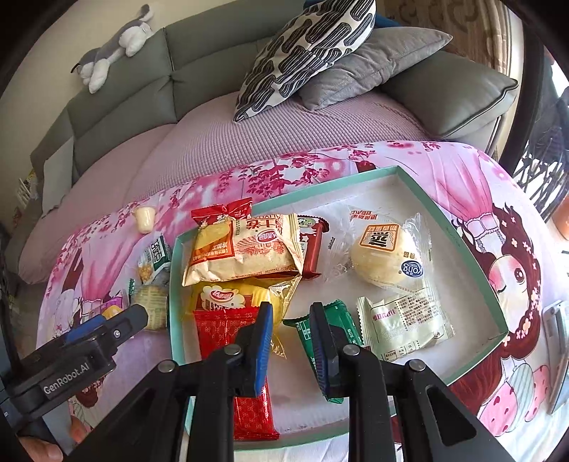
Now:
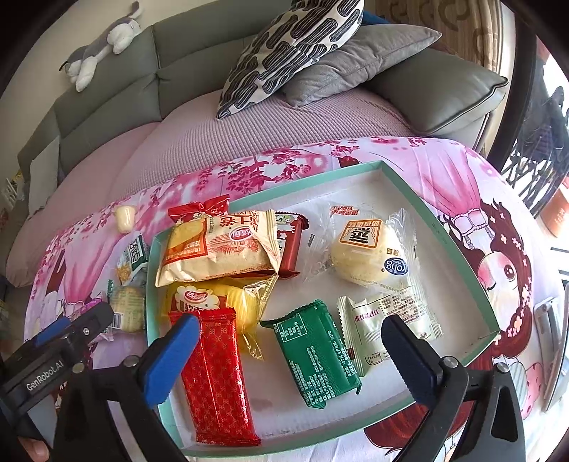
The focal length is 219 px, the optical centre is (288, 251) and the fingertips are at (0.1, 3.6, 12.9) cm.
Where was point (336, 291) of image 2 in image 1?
[356, 291]
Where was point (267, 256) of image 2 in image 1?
[292, 257]
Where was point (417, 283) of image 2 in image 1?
[431, 285]
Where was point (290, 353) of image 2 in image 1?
[312, 350]
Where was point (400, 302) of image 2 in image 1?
[415, 303]
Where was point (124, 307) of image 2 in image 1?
[146, 305]
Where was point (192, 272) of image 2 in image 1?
[218, 272]
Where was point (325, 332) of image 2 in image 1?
[345, 330]
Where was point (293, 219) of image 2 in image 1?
[314, 222]
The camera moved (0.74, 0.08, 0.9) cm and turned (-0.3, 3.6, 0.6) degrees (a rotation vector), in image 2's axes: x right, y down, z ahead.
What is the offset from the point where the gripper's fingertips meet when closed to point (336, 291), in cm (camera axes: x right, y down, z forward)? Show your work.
Match in image 1: (356, 291)
Lens distortion: small
Without the rotation = (356, 291) rotated by (0.3, -3.6, -0.6) degrees = (342, 289)
Disparity in x = 342 - 336 = 6 px, too small to triangulate
Depth ≈ 18.8 cm
Right of the camera ≈ 4.3 cm
Down from the camera ≈ 3.5 cm
From the fingertips = (right, down, depth) - fingertips = (4.3, 3.5, 18.8) - (0.1, 3.6, 12.9) = (4.2, -0.1, 5.9) cm
Between the fingers? no
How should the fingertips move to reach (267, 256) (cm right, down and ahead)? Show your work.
Match in image 1: (292, 257)
Lens distortion: small
Without the rotation = (292, 257) rotated by (0.3, -3.6, -0.6) degrees = (278, 256)
Disparity in x = 278 - 267 = 11 px
Pixels from centre = 278 - 288 = -10 px
Depth = (focal length * move right - pixels from centre * move ahead) / disparity = (219 * 0.74 - (-10) * 0.9) / 11 = (162.06 - (-9)) / 11 = 171.06 / 11 = 15.6 cm
Right of the camera = (x - centre x) * depth / focal length = (267 - 288) * 15.6 / 219 = -1.5 cm
Down from the camera = (y - centre y) * depth / focal length = (256 - 251) * 15.6 / 219 = 0.4 cm
From the fingertips = (right, down, depth) - fingertips = (-1.5, 0.4, 15.6) - (0.1, 3.6, 12.9) = (-1.6, -3.2, 2.7) cm
Between the fingers? no
